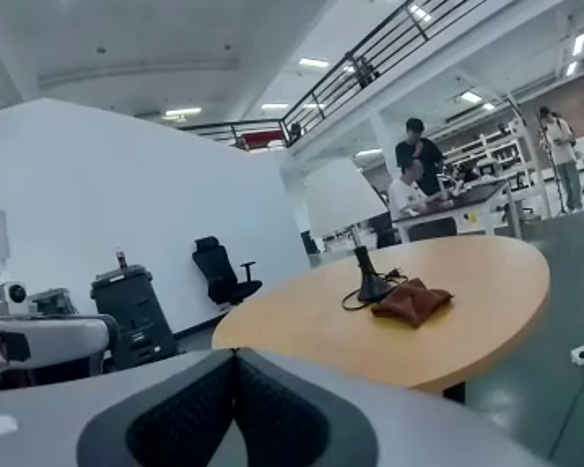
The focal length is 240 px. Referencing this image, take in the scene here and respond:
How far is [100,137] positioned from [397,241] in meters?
3.50

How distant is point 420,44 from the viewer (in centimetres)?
297.5

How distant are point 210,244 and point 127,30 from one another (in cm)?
446.2

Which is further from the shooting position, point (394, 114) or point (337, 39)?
point (337, 39)

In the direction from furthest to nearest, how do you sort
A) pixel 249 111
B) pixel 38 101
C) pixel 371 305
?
pixel 249 111, pixel 38 101, pixel 371 305

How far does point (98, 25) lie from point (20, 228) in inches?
154.57

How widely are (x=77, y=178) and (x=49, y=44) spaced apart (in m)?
3.47

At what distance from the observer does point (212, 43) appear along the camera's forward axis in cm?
438.4

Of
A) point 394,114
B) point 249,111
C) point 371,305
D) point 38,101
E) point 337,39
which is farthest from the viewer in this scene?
point 249,111

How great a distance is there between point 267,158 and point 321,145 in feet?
5.67

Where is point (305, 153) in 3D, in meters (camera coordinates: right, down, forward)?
(0.314, -1.730, 5.248)

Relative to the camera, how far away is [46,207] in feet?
5.75

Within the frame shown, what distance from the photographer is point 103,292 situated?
158.1 cm

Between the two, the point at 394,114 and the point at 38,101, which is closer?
the point at 38,101

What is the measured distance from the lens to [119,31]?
302.4 cm

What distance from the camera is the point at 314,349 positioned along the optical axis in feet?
1.51

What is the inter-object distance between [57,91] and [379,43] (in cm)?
658.2

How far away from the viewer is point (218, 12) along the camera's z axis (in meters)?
3.65

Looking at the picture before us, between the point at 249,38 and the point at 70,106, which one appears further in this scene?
the point at 249,38

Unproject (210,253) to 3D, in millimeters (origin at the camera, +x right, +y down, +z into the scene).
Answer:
(-914, 225, 2654)

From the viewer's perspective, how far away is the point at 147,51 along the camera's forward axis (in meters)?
3.81

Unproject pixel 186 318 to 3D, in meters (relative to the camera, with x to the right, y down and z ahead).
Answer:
(-1.141, 0.952, 2.449)

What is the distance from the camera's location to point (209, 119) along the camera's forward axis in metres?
7.00
